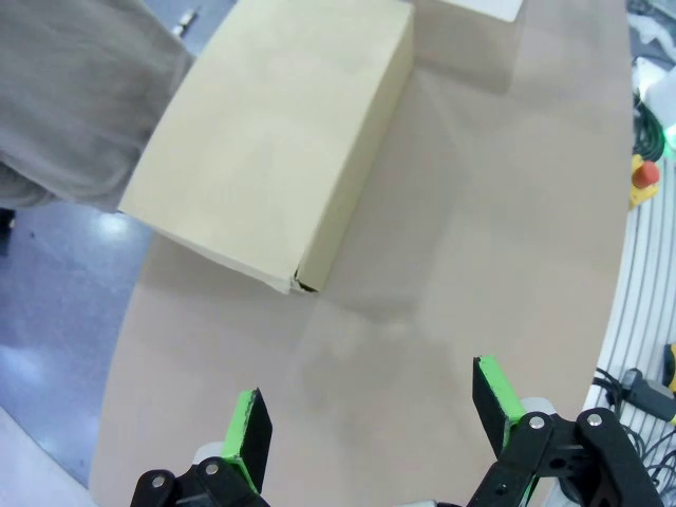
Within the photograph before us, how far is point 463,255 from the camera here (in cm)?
43.0

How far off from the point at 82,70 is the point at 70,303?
1486mm

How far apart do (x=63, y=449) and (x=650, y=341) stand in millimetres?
2175

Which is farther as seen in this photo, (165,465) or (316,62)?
(165,465)

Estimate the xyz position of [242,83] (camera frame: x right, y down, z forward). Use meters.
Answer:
(-0.108, -0.197, 0.353)

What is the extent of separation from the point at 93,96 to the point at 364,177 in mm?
371

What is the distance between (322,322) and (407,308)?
0.098 meters

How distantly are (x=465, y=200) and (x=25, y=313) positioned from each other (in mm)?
2070

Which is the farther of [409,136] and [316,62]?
[409,136]

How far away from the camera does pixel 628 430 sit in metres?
0.449

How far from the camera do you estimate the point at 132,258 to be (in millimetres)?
1419

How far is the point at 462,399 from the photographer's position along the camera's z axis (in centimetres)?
40.7

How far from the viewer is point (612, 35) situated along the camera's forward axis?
0.449 m

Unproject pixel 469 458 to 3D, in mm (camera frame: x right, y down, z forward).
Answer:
(144, 216, 395)

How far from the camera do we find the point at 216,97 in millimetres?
354

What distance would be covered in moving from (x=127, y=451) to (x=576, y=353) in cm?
61.0

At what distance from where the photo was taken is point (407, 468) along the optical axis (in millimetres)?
402

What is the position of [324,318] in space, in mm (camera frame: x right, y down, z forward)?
(-25, 51, 437)

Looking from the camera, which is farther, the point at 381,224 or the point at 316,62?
the point at 381,224

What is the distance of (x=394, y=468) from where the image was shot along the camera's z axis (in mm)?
404

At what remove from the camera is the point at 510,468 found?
0.238 feet
